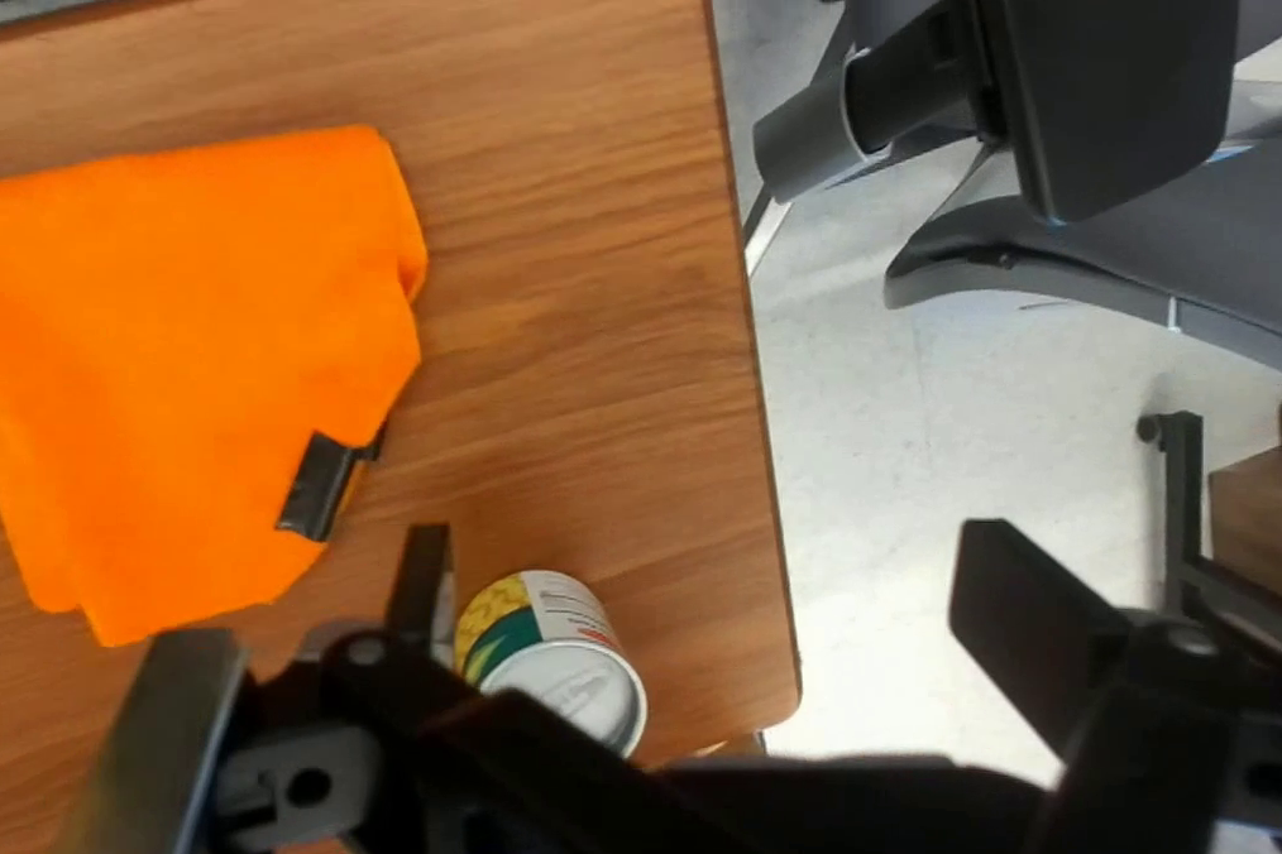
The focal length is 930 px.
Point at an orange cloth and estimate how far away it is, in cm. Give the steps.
Location: (167, 292)
Opposite edges: (133, 157), (267, 599)
Size in the image = √((267 - 133)² + (599 - 157)²) = 462 px
True size ≈ 15.7 cm
Distance from the camera = focal length · true size / size in the image = 930 · 15.7 / 462 = 31.6 cm
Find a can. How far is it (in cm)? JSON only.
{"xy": [532, 642], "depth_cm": 33.0}
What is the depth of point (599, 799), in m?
0.083
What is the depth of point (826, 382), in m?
1.224
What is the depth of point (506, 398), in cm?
35.6
